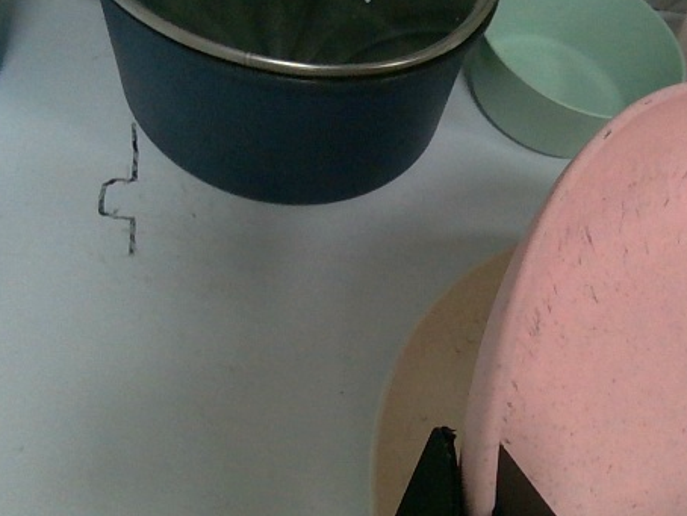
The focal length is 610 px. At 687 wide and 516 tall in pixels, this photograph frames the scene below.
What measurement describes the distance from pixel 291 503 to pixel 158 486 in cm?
4.8

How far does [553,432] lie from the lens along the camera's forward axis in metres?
0.118

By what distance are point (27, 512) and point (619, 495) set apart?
19.0cm

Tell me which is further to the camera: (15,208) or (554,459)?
(15,208)

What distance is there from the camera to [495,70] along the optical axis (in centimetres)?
31.2

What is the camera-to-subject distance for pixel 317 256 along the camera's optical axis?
0.907 ft

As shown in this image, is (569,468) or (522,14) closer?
(569,468)

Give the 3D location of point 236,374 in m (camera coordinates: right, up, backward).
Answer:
(-0.042, -0.047, -0.241)

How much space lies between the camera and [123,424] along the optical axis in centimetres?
22.5

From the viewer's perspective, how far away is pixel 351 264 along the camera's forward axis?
0.277 metres

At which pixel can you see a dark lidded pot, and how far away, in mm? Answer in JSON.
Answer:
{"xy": [276, 117], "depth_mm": 232}

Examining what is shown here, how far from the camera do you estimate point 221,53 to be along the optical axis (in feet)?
0.685

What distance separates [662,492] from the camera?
12.6 cm

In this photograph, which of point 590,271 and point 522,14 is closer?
point 590,271

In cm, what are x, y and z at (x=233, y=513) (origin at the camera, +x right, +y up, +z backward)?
(-3.9, -9.2, -21.3)

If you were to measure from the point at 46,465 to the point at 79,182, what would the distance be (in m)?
0.125

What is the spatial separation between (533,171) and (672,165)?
0.177m

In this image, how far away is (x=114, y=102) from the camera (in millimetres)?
306
